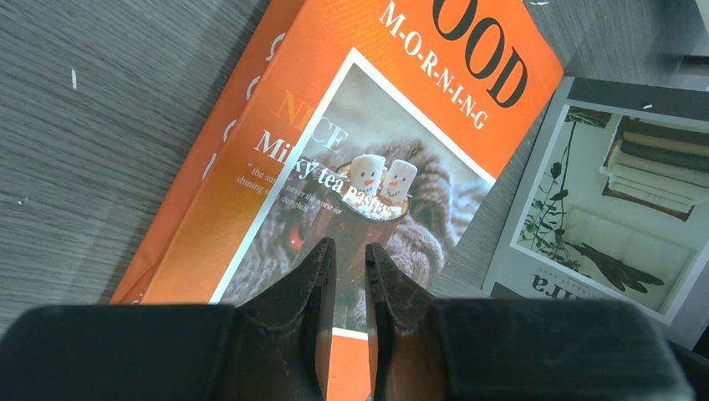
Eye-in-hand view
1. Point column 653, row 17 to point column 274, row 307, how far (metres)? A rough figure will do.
0.50 m.
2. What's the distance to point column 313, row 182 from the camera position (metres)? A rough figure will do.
0.17 m.
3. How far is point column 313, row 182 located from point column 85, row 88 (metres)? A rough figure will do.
0.09 m.
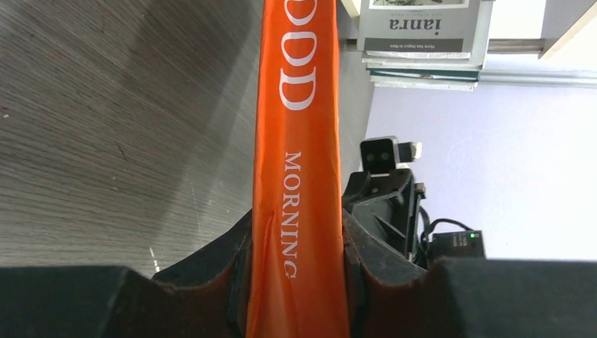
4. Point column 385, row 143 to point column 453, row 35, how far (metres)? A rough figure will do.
0.19 m.
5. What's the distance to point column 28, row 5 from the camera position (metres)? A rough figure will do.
0.16 m.
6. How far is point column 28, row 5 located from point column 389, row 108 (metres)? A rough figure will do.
0.91 m.
